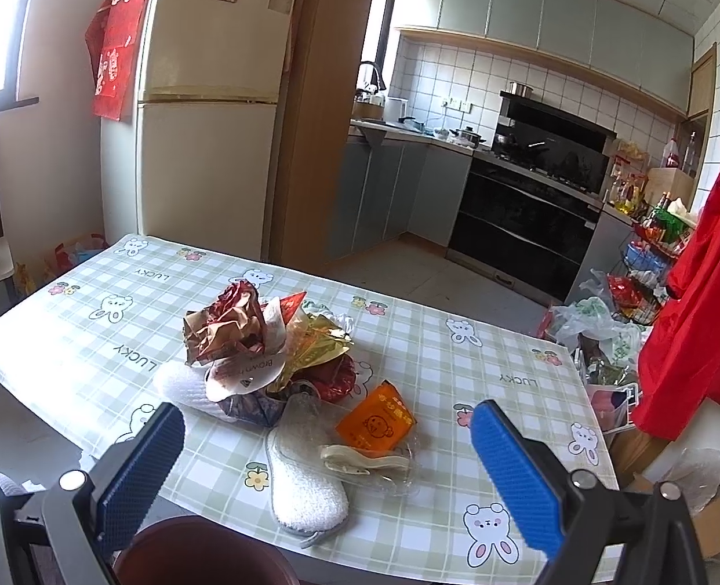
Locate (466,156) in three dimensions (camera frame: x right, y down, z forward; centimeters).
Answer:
(69.9, -87.5, 211.5)

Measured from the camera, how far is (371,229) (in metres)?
2.06

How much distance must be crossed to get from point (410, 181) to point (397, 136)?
1.436ft

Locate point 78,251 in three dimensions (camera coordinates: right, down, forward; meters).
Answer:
(-1.049, -0.169, 1.029)

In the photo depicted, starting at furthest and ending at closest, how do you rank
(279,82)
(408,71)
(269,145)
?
(408,71)
(269,145)
(279,82)

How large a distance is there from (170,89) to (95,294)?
548 mm

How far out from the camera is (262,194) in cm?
116.0

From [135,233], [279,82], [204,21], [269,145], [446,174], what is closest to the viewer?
[204,21]

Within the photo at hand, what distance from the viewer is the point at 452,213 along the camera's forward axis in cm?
231.8

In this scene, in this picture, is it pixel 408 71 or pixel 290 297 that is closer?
pixel 290 297

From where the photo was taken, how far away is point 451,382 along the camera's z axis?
0.59m

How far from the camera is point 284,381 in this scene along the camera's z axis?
1.459 ft

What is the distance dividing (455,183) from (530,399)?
1.90m

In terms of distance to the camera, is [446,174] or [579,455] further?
[446,174]

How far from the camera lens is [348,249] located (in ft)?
6.31

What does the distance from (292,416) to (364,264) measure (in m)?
1.70

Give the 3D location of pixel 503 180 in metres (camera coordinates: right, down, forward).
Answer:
(0.912, -0.709, 2.050)

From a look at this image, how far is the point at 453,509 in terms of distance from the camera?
37.7 cm

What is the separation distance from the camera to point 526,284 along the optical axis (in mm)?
2193

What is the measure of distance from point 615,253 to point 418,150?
54.55 inches

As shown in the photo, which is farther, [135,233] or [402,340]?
[135,233]

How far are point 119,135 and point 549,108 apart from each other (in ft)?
8.32

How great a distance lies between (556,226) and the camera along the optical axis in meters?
1.95
